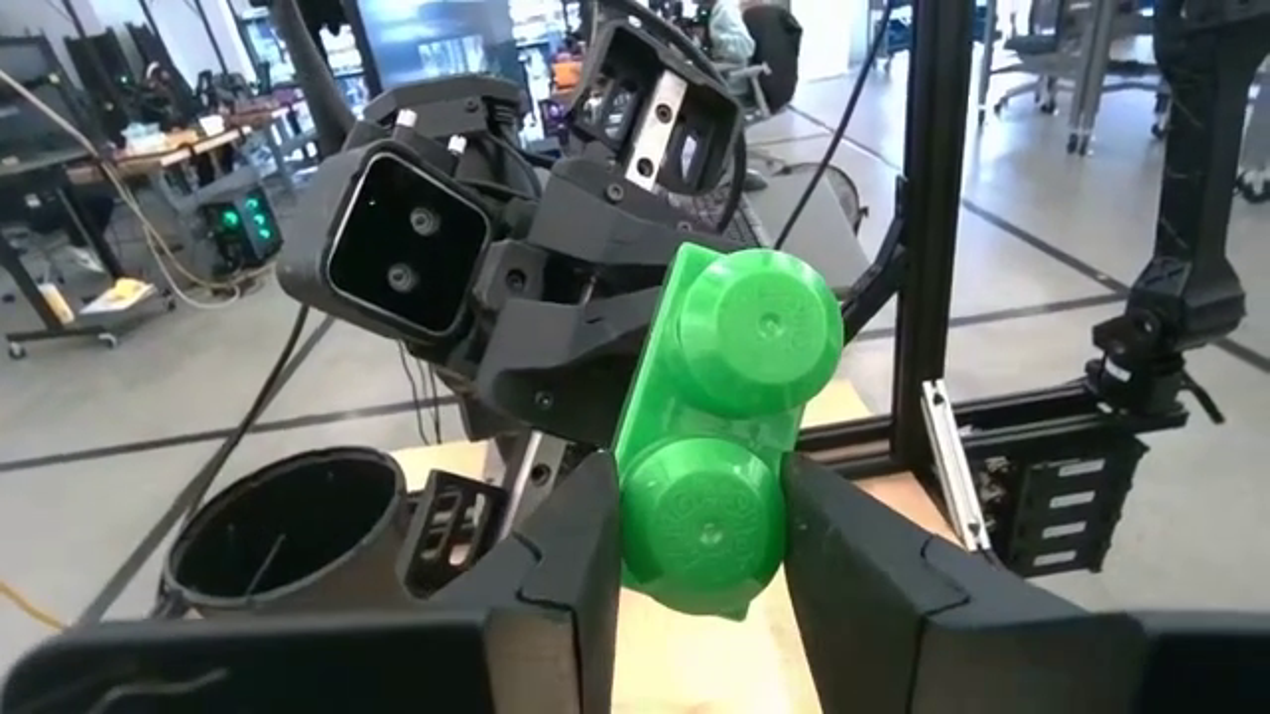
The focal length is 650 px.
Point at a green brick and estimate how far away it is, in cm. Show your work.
Position in the image: (743, 350)
Endpoints: (669, 606), (769, 251)
Size in pixels = √((769 − 669)² + (606 − 251)²) = 369 px
True size ≈ 5.7 cm
Distance from the camera = focal length × true size / size in pixels = 650 × 5.7 / 369 = 10.0 cm
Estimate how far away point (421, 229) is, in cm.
18.6
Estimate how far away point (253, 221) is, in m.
4.170
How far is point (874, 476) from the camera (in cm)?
64.1
